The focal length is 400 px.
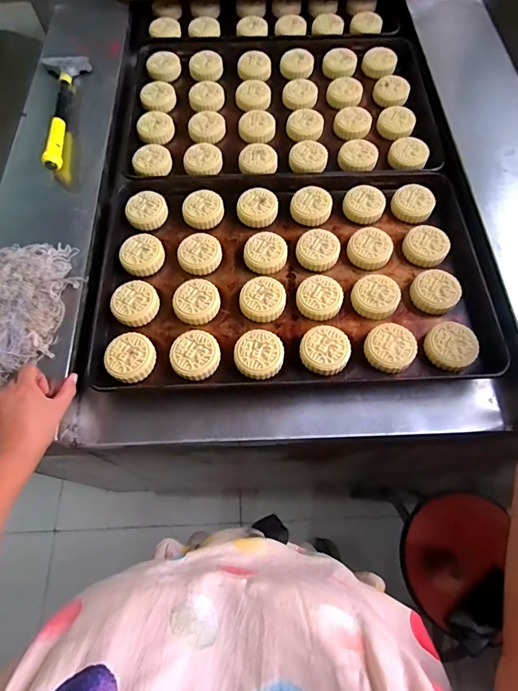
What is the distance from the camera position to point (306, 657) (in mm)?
236

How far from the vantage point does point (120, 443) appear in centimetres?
57.4

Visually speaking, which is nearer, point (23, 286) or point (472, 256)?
point (23, 286)

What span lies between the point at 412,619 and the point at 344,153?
0.721 meters

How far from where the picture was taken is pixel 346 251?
672 millimetres

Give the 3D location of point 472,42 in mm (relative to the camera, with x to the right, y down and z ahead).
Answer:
(473, -670, 883)

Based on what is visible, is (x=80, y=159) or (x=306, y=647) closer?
(x=306, y=647)

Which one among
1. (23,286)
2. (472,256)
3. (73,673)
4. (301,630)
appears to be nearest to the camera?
(73,673)

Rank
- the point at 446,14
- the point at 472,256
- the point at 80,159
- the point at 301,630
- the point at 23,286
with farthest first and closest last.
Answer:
1. the point at 446,14
2. the point at 80,159
3. the point at 472,256
4. the point at 23,286
5. the point at 301,630

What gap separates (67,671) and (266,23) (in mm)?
1170

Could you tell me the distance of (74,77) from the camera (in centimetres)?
81.9

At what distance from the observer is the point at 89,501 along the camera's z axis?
135.7 centimetres

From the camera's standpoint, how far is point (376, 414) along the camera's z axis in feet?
1.893

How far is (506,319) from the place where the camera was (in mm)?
586

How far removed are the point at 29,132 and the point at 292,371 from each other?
70.4 centimetres

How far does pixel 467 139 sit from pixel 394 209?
0.234 meters

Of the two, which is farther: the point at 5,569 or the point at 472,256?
the point at 5,569

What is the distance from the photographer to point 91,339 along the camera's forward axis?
0.589 m

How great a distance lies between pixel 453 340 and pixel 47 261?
61.3 cm

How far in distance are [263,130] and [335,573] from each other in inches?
29.96

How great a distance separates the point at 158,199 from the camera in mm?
706

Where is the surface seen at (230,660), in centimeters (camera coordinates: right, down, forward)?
(-1.7, 19.1, 24.2)

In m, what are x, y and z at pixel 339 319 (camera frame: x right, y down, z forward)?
(0.125, -0.040, 0.623)
